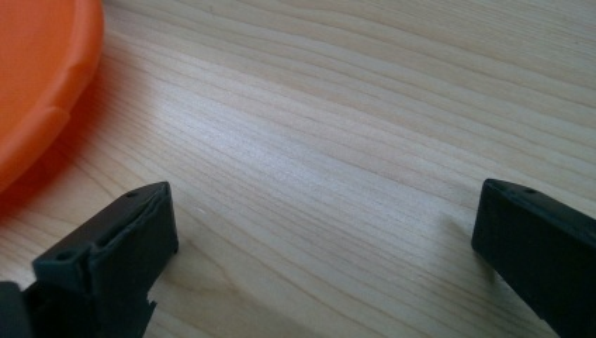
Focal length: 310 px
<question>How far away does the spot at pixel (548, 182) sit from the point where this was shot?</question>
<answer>11.2 centimeters or so.</answer>
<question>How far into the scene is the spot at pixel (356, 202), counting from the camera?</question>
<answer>Roughly 10.7 centimeters.</answer>
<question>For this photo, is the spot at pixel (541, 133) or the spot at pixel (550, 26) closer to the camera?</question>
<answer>That's the spot at pixel (541, 133).</answer>
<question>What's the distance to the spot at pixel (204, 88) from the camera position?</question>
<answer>The camera is 12.9 centimeters from the spot at pixel (204, 88).</answer>
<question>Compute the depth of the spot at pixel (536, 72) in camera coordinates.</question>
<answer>Depth: 13.4 centimeters.</answer>
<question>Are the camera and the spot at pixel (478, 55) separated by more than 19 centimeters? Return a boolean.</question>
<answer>false</answer>
